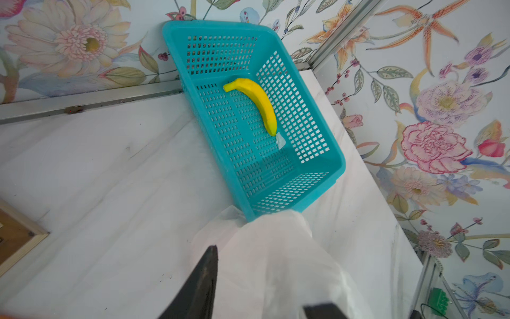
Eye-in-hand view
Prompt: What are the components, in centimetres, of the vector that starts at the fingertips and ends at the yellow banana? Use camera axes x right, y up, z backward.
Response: (-1.7, 20.4, -33.0)

